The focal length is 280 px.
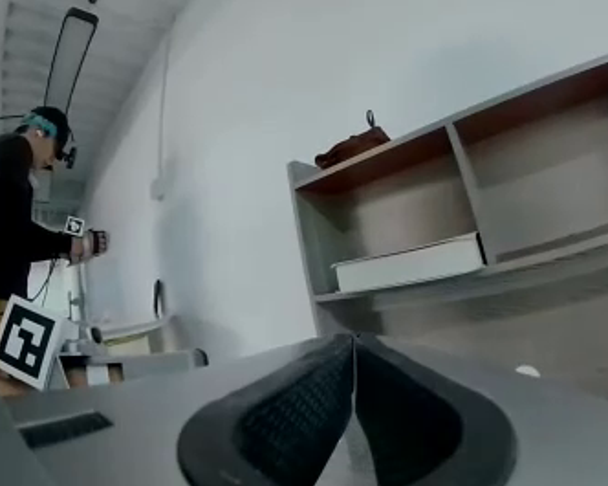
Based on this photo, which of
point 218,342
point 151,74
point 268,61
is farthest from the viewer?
point 151,74

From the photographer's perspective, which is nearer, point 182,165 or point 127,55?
point 182,165

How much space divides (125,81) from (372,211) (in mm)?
2570

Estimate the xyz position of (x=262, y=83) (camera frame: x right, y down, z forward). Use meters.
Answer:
(-0.149, -0.512, 0.814)

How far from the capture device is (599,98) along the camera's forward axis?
25.1cm

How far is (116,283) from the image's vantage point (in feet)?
6.462

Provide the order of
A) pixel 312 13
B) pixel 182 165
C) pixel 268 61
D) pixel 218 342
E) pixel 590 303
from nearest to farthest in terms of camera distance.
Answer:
1. pixel 590 303
2. pixel 312 13
3. pixel 268 61
4. pixel 218 342
5. pixel 182 165

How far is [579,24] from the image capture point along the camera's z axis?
0.817 feet

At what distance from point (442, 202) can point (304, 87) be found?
0.498 m

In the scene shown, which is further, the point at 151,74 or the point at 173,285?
the point at 151,74

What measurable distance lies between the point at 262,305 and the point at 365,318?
341mm

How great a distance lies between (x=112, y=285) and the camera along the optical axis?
80.99 inches

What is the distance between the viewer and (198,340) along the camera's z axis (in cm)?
108.3

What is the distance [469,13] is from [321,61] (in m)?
0.399

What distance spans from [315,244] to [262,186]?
1.123 ft

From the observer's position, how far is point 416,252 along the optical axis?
34.8cm

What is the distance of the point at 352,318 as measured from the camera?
56.7cm

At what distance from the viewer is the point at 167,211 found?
4.151 ft

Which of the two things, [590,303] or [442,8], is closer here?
[590,303]

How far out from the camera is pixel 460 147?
32.0 cm

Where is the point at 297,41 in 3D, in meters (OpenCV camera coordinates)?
(-0.039, -0.608, 0.712)

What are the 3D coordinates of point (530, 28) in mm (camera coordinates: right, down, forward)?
(416, -397, 314)

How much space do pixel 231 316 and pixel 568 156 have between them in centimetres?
97.6
